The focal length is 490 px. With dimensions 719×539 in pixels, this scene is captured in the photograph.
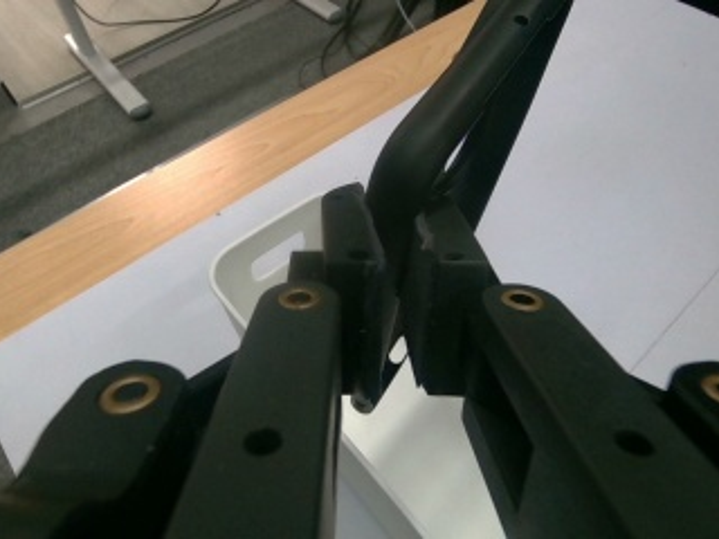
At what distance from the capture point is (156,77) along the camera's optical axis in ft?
5.354

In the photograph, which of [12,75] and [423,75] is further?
[12,75]

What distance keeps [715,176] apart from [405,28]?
1555 mm

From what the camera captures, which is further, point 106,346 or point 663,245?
point 663,245

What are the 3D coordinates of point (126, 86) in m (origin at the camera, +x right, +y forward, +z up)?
(-0.747, 1.545, 0.589)

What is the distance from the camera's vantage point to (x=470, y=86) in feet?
0.333

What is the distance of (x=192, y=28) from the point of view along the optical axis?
180.0cm

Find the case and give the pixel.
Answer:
(459, 122)

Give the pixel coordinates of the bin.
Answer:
[255,263]

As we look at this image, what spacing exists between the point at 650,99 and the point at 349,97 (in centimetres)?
30.4

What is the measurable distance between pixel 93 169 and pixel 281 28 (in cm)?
88.4

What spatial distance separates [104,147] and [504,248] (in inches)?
55.90

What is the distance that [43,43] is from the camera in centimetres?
172.6

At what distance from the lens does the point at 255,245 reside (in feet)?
0.911

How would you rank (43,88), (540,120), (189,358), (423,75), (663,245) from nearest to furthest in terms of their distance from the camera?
(189,358) < (663,245) < (540,120) < (423,75) < (43,88)

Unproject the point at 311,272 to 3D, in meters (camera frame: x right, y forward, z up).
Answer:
(-0.010, 0.096, -0.001)

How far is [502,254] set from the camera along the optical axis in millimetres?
381

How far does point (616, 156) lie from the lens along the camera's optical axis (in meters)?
0.445

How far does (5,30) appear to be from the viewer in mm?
1764
